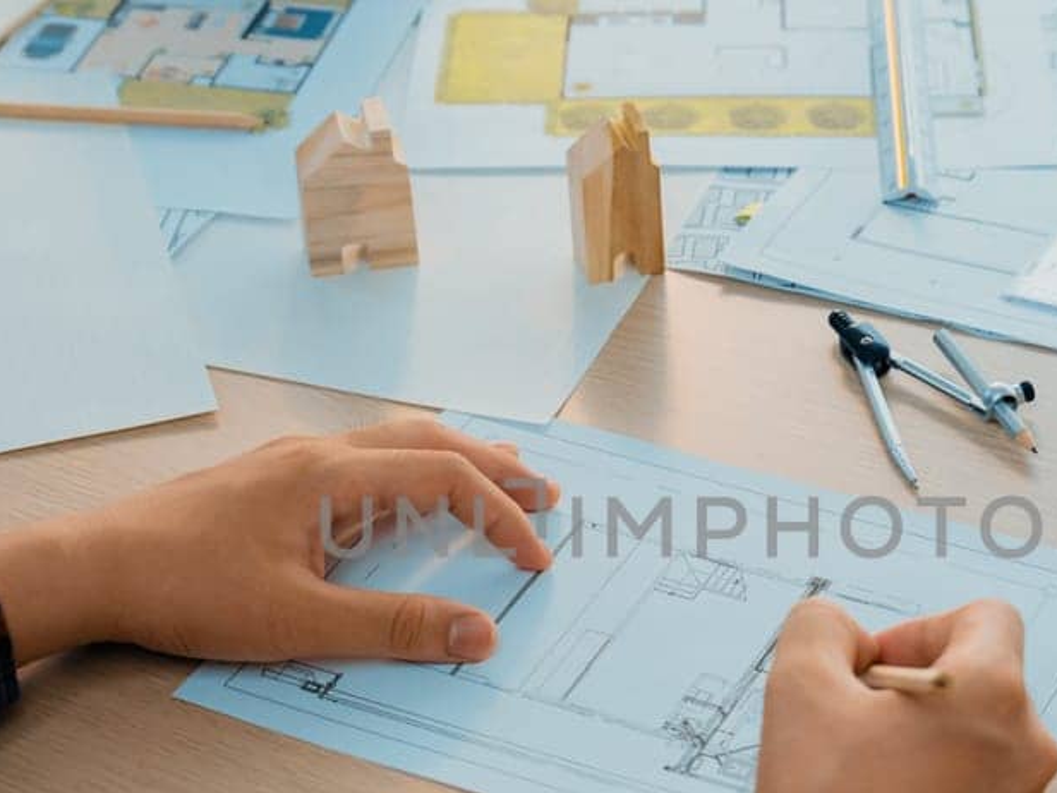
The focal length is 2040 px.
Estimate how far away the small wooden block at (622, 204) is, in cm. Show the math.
Edge pixels: (628, 103), (644, 276)
True size ≈ 9.1 cm
Size in pixels = √((644 - 628)² + (276 - 103)²) = 174 px
Distance = focal length × true size / size in pixels = 2040 × 9.1 / 174 = 106.7 cm
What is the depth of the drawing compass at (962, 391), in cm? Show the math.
Edge pixels: (828, 313), (1036, 452)
True size ≈ 12.4 cm
Size in pixels = √((1036 - 828)² + (452 - 313)²) = 250 px
Distance = focal length × true size / size in pixels = 2040 × 12.4 / 250 = 101.2 cm
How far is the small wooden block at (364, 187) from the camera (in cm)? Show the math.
Edge pixels: (367, 99), (388, 268)
True size ≈ 9.2 cm
Size in pixels = √((388 - 367)² + (268 - 99)²) = 170 px
Distance = focal length × true size / size in pixels = 2040 × 9.2 / 170 = 110.4 cm
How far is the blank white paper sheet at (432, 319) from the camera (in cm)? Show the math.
Edge pixels: (181, 282), (651, 282)
True size ≈ 25.4 cm
Size in pixels = 651 - 181 = 470 px
Distance = focal length × true size / size in pixels = 2040 × 25.4 / 470 = 110.2 cm
